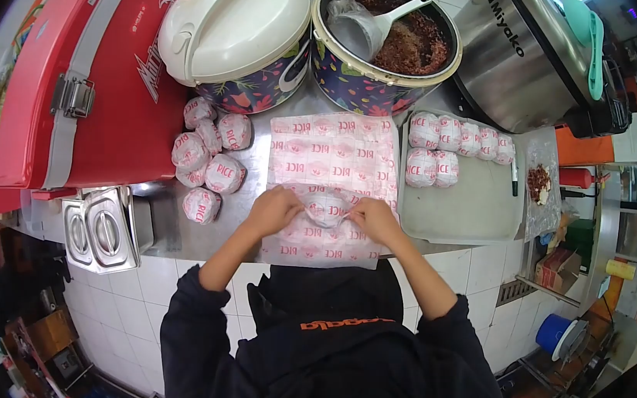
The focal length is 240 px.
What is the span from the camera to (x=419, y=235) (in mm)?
494

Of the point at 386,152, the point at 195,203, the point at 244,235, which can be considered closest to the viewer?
the point at 244,235

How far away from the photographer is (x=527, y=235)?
497 millimetres

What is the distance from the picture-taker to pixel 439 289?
34.5cm

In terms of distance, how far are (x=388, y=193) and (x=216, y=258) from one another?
35.3 centimetres

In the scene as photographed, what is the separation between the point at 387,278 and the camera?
505 millimetres

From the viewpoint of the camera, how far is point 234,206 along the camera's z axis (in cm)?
48.3

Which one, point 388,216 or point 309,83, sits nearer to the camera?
point 388,216

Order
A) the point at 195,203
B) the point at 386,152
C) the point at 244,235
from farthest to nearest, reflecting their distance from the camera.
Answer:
the point at 386,152 > the point at 195,203 > the point at 244,235

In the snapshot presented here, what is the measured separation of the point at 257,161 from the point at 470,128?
0.484m

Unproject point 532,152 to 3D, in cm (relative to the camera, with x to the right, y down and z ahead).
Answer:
(63.8, -14.0, 48.3)

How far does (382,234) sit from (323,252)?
14.4cm

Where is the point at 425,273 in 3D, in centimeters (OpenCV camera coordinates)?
(17.9, 12.4, 35.6)

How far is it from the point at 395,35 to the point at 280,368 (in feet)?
1.947

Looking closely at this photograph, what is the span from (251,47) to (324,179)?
0.290 meters

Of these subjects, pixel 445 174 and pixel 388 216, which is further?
pixel 445 174

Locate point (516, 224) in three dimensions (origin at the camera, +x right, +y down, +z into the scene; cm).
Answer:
(55.5, 7.2, 49.1)

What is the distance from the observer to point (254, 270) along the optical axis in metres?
0.612

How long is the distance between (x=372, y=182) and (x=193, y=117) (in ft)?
1.315

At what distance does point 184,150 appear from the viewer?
39.5 centimetres

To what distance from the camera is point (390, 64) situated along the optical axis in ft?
1.287

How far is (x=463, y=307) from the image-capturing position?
0.330 m

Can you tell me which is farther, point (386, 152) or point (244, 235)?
point (386, 152)
